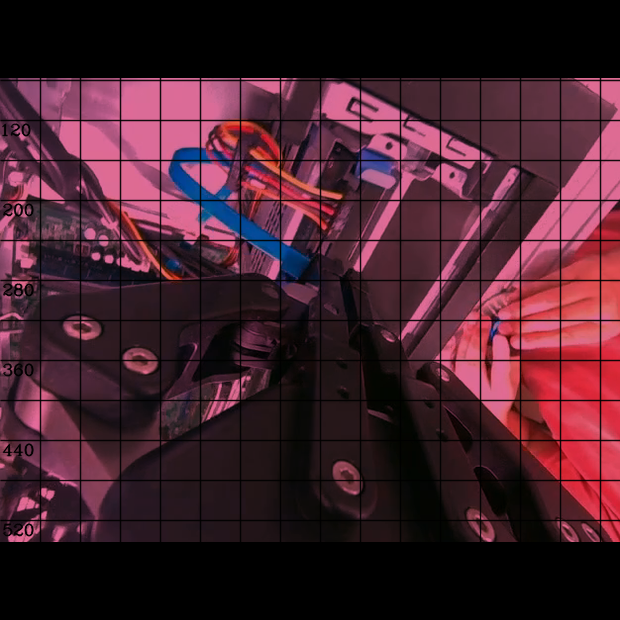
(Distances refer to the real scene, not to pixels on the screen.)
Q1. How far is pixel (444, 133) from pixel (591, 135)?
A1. A straight line from pixel (444, 133) to pixel (591, 135) would be 6.8 cm long.

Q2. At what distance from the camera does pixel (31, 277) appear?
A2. Pixel (31, 277) appears at a camera distance of 29.0 cm.

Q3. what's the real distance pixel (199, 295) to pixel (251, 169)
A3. The actual distance between pixel (199, 295) and pixel (251, 169) is close to 9.2 cm.

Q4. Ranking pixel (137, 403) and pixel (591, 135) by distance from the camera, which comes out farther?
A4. Seen from the camera, of pixel (137, 403) and pixel (591, 135) the further one is pixel (591, 135).

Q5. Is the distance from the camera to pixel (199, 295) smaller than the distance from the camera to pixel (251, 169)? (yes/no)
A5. yes

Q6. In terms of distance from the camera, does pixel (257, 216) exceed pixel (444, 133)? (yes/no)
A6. yes

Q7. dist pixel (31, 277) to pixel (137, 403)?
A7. Pixel (31, 277) and pixel (137, 403) sit about 29.1 cm from each other.

